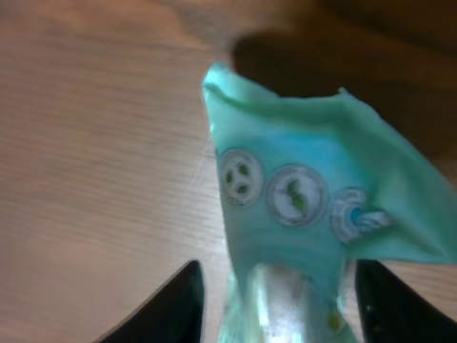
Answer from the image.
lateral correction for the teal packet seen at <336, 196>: right: 1.7 centimetres
